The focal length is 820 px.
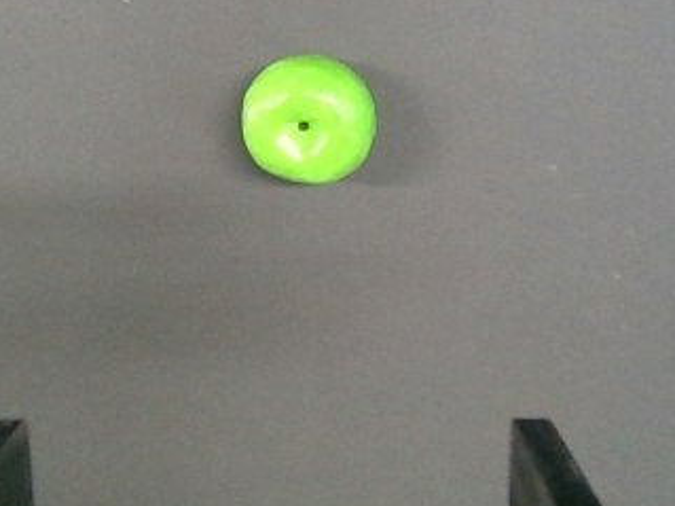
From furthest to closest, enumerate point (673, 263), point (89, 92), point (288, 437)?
1. point (288, 437)
2. point (673, 263)
3. point (89, 92)

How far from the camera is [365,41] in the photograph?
503mm

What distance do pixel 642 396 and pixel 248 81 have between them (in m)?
0.35

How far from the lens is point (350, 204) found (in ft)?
1.77

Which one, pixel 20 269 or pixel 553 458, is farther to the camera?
pixel 20 269

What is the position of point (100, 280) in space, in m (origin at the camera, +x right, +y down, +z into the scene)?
(-0.162, 0.018, 0.561)

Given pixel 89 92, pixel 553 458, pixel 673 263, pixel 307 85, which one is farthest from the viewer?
pixel 673 263

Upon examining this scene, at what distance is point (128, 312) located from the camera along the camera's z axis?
0.57 metres

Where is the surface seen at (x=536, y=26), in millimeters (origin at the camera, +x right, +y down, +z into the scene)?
(123, -141, 499)

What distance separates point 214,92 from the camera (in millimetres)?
515

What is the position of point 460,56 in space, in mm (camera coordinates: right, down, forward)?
(77, -124, 506)

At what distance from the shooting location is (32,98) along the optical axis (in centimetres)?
51.7

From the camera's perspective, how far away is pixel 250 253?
55.3 cm

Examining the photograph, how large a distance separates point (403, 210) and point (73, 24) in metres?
0.24

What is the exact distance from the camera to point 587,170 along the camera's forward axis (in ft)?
1.74

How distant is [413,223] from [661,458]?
249 millimetres

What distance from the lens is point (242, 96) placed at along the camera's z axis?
51.6cm

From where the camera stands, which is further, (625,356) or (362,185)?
(625,356)

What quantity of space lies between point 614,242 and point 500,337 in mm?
99

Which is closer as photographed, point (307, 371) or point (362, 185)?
point (362, 185)

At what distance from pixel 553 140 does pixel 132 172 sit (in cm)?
27.4

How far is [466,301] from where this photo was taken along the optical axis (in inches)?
22.17

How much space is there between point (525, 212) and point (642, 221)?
3.00 inches
